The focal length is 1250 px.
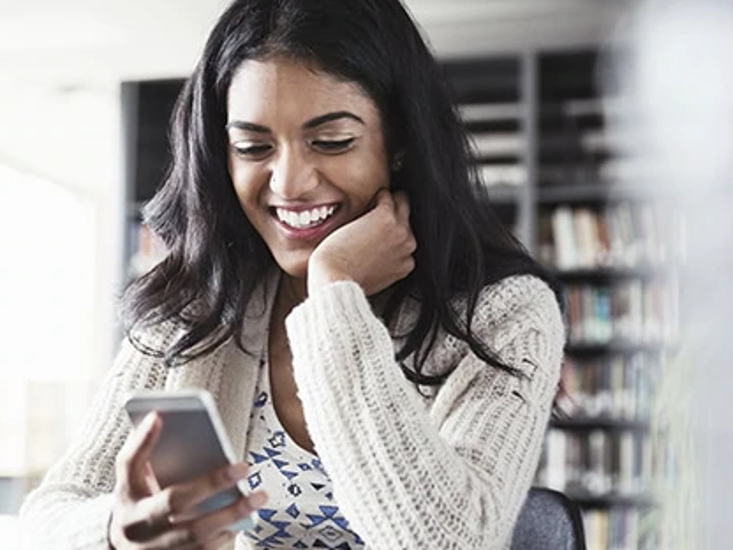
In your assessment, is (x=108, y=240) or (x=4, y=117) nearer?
(x=4, y=117)

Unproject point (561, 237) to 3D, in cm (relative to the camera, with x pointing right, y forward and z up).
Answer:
(77, 499, 15)

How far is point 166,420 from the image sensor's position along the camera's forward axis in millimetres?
756

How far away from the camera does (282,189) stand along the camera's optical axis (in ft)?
4.23

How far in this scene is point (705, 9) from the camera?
54 centimetres

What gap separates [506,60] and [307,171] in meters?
4.12

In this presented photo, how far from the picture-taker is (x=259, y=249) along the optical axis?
147cm

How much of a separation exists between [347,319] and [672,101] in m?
0.42

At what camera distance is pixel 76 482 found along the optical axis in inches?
46.9

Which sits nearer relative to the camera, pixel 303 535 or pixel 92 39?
pixel 303 535

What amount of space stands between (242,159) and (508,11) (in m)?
4.31

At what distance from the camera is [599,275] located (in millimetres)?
5001

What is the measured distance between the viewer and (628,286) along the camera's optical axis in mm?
4888

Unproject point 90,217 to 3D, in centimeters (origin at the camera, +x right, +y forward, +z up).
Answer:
(-209, 937, 43)

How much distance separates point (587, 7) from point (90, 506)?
4.73 metres

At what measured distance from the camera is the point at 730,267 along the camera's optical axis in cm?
52

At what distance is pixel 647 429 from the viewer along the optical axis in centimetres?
478

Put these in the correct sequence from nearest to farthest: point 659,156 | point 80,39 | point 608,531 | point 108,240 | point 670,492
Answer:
1. point 659,156
2. point 670,492
3. point 608,531
4. point 80,39
5. point 108,240

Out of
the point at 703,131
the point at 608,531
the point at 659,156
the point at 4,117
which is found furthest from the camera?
the point at 4,117

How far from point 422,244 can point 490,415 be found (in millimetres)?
276

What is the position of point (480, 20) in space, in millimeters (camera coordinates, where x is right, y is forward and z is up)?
(501, 5568, 1125)

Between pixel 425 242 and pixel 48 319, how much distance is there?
7630 millimetres

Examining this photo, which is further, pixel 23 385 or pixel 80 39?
pixel 23 385
